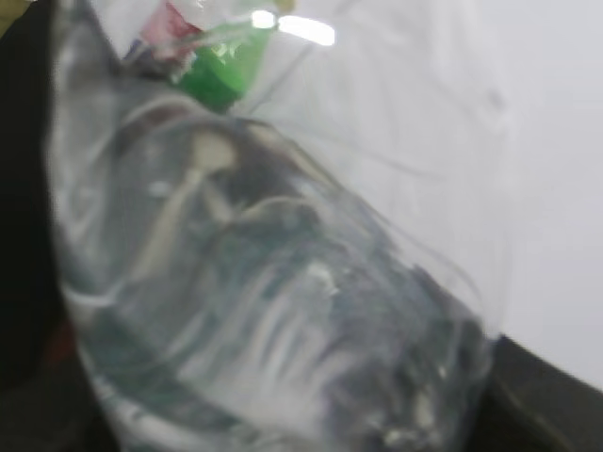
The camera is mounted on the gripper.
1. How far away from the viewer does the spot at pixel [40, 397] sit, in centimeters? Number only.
6.9
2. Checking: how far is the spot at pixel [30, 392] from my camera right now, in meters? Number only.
0.072
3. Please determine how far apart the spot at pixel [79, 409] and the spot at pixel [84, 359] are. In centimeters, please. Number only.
1.7
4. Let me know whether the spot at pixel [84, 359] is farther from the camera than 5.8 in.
no
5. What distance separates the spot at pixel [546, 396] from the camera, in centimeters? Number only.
6.5
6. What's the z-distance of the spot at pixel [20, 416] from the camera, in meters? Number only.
0.063
